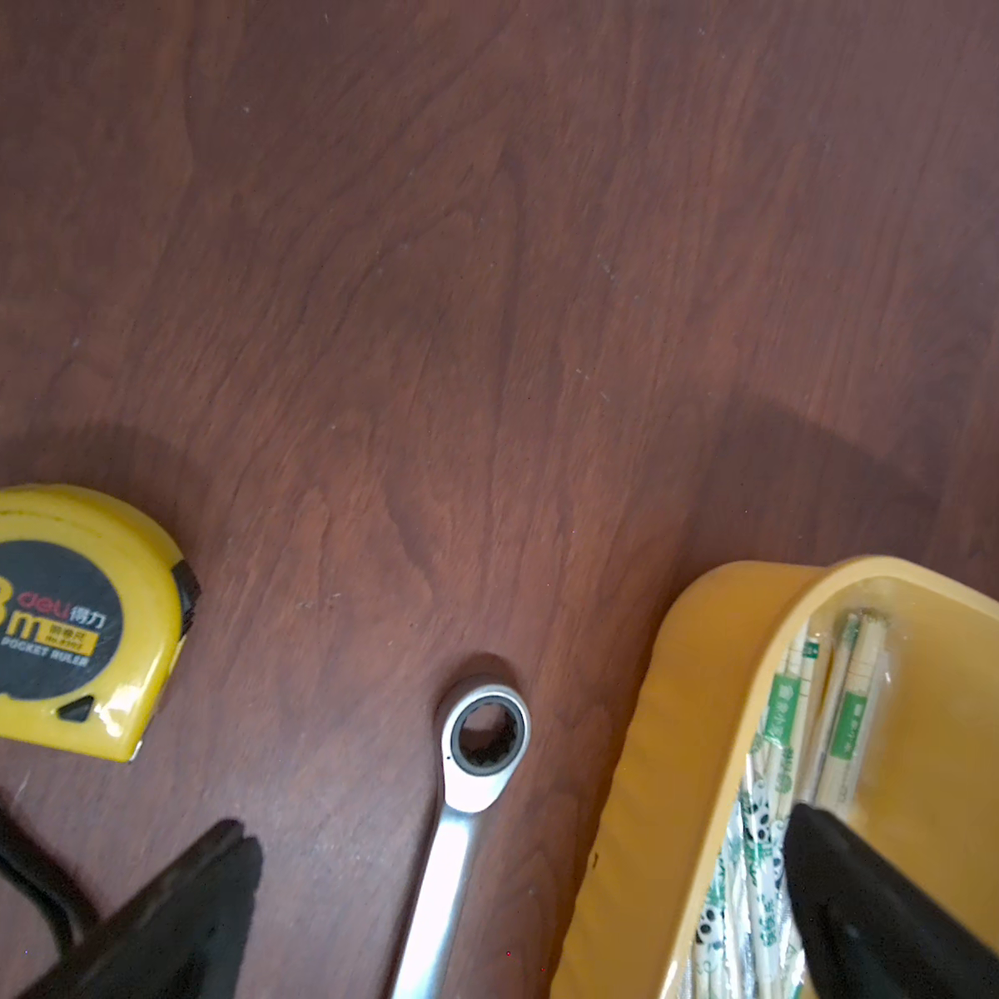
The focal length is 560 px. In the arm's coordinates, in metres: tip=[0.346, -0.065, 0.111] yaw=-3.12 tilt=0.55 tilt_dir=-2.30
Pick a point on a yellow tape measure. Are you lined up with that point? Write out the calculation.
Yellow tape measure: at (17, 618)
Spot straight below the gripper: (418, 648)
Error right in the picture ≈ -0.093 m
Error up in the picture ≈ 0.026 m
Picture right, in the arm's axes = (cos(yaw), sin(yaw)) = (cos(-3.12), sin(-3.12)) = (-1.000, -0.022)
Picture up, in the arm's axes = (-sin(yaw), cos(yaw)) = (0.022, -1.000)
Move = error right × picture right + error up × picture up = -0.093 × (-1.000, -0.022) + 0.026 × (0.022, -1.000) = (0.094, -0.024) m
Target = tip + move = (0.346, -0.065) + (0.094, -0.024) = (0.440, -0.089) m
Length of the move = √(0.094² + (-0.024)²) = 0.097 m
Lined up (within 0.02 m)? 0.097 ≥ 0.02, so no
